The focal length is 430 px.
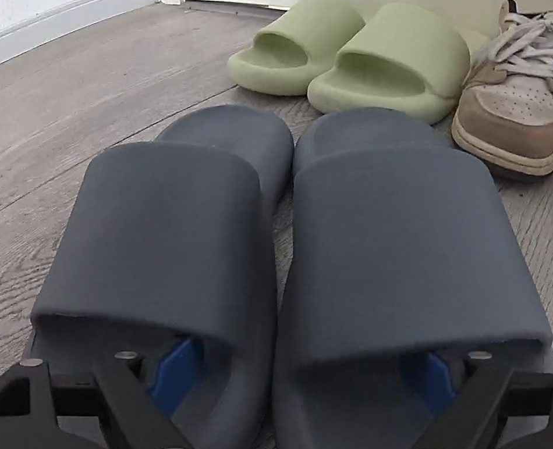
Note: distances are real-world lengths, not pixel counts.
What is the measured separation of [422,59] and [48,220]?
28.7 centimetres

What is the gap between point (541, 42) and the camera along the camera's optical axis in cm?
26.5

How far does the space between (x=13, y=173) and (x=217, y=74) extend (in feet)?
0.699

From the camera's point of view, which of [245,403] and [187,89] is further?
[187,89]

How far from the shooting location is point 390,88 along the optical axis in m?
0.296

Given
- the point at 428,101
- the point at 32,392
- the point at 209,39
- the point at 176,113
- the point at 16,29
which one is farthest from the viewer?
the point at 16,29

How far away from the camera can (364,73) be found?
12.45 inches

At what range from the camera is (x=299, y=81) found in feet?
1.135

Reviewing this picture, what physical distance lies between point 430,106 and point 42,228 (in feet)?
0.903

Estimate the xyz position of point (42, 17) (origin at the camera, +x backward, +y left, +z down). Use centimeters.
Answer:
(-70.5, 47.3, -41.0)

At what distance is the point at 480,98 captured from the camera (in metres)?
0.263

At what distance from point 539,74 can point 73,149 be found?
0.361m

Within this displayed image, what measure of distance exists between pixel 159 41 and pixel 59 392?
53.5 centimetres

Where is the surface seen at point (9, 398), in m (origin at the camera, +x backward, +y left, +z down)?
(-0.071, 0.055, 0.035)

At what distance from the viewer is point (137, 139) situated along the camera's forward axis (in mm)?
322

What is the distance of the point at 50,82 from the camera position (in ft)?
1.535

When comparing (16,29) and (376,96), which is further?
(16,29)

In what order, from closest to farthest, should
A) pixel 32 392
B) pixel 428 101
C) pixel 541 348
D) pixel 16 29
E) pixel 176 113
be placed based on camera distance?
1. pixel 32 392
2. pixel 541 348
3. pixel 428 101
4. pixel 176 113
5. pixel 16 29

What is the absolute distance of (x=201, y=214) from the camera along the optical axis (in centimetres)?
14.3

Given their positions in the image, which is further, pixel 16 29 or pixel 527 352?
pixel 16 29

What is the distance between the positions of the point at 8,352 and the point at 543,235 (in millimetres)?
292

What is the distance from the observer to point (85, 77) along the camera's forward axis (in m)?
0.456

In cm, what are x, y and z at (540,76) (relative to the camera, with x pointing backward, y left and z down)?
(-25.4, -18.5, -10.6)
